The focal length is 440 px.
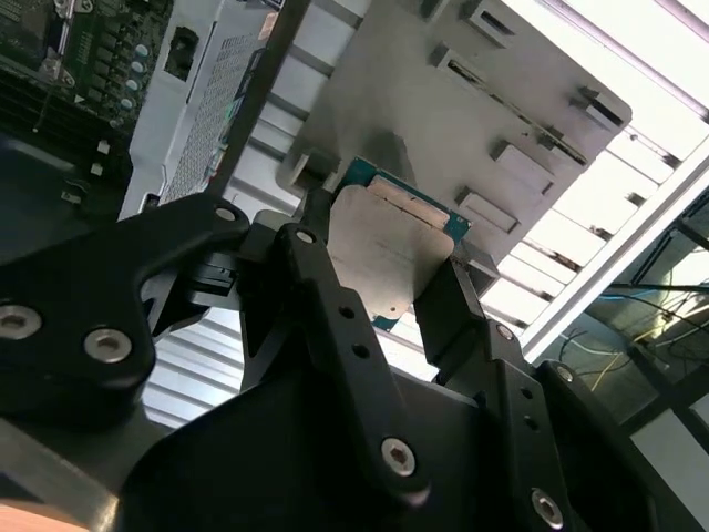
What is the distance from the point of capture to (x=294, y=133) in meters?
0.360

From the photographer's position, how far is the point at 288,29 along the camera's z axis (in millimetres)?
308

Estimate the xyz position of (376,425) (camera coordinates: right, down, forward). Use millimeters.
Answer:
(4, 25, 67)

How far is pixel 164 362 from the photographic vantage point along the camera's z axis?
0.487m

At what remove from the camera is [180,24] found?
17.2 cm

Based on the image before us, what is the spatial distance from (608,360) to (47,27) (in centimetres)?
175.5

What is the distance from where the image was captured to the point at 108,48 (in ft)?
1.020

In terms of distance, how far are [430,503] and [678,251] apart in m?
1.606

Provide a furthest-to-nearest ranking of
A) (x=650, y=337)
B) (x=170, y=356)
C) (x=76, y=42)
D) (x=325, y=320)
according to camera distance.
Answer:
(x=650, y=337) > (x=170, y=356) > (x=76, y=42) > (x=325, y=320)

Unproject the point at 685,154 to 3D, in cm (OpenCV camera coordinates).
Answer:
(28.1, -9.1, 36.6)

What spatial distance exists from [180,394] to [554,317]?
0.428m

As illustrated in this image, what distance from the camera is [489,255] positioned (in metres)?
0.404

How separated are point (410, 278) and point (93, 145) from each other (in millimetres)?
314

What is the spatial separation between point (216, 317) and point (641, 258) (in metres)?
1.357

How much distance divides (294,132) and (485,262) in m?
0.197

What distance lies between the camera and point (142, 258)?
0.082m

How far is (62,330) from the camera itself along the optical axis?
62 millimetres

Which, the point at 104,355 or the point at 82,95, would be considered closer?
the point at 104,355

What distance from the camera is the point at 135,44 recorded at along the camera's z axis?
1.019ft

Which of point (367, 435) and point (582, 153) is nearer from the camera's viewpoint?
point (367, 435)

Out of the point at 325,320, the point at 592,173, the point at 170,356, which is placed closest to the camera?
the point at 325,320

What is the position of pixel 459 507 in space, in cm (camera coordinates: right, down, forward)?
(1.7, 3.8, 6.8)

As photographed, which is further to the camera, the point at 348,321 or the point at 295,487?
the point at 348,321
